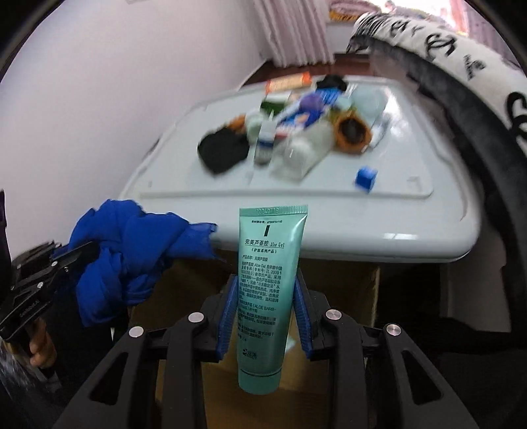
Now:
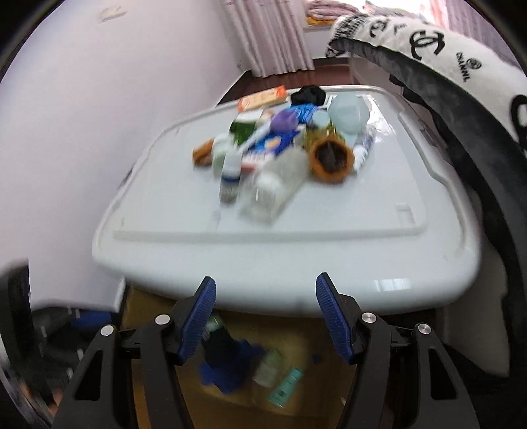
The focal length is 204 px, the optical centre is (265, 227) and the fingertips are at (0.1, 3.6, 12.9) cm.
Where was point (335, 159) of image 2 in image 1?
[356, 133]
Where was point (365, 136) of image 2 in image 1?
[381, 120]
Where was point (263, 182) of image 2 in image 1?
[296, 145]
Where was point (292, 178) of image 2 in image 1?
[320, 145]
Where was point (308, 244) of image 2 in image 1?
[331, 199]
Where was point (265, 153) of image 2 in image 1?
[296, 125]
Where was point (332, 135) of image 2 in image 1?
[353, 115]
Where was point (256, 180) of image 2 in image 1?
[290, 143]
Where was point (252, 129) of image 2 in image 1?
[281, 107]
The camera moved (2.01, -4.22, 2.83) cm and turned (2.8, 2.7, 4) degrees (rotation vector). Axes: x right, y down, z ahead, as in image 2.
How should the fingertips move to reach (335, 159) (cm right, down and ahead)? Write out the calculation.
In image 1: (356, 133)
Lens distortion: too large to triangulate
Depth ≈ 20.6 cm
Right of the camera ≈ 7.7 cm
Down from the camera ≈ -7.5 cm
Offset = (right, down, depth) - fingertips = (7.7, -7.5, 20.6) - (0.1, 3.6, 12.9) = (7.6, -11.1, 7.7) cm
Between the fingers? no
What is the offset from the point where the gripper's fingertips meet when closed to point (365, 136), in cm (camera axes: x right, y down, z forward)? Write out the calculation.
In image 1: (381, 120)
Lens distortion: too large to triangulate
Depth ≈ 25.0 cm
Right of the camera ≈ 14.6 cm
Down from the camera ≈ -13.4 cm
Offset = (right, down, depth) - fingertips = (14.6, -13.4, 25.0) - (0.1, 3.6, 12.9) = (14.5, -17.0, 12.1) cm
Between the fingers? no
